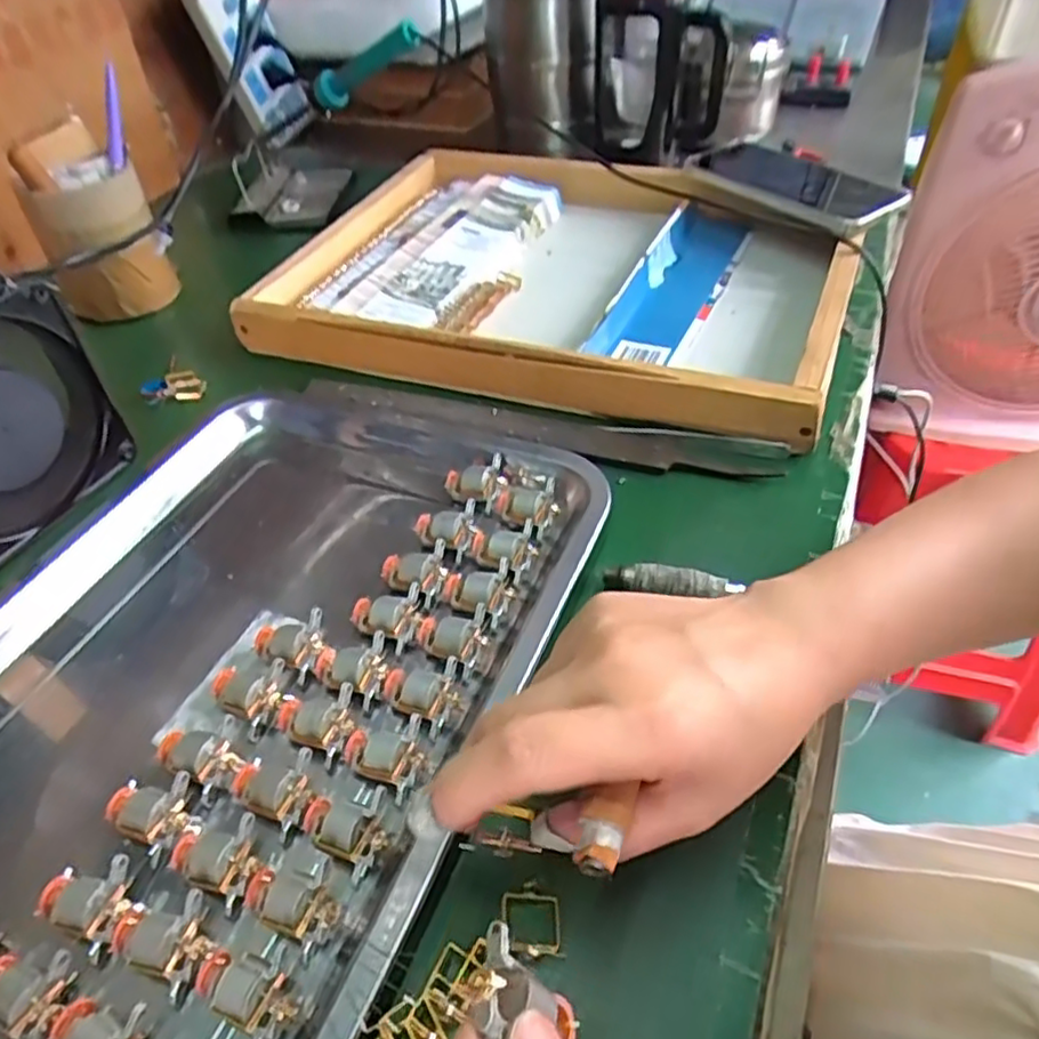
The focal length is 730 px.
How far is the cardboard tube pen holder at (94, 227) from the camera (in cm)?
56.3
